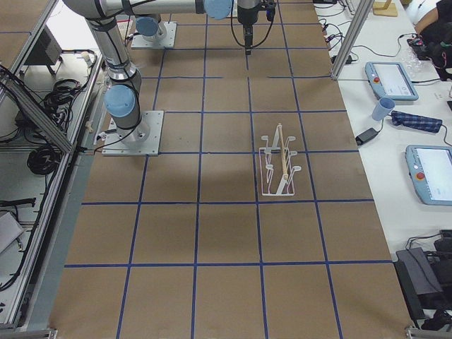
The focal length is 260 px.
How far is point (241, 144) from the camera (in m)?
1.21
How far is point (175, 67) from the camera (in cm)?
146.6
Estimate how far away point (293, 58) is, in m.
1.50
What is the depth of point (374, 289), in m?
0.90
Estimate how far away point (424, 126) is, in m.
1.31
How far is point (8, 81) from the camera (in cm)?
141.6
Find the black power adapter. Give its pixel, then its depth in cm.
(361, 139), 128.4 cm
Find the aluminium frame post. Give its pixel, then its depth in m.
(361, 15), 1.103 m
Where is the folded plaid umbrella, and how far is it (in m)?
(400, 119), 1.326 m
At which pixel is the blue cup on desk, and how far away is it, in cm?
(385, 105), 131.4 cm
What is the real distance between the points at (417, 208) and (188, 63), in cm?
134.3
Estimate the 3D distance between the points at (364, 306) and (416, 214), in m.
0.50
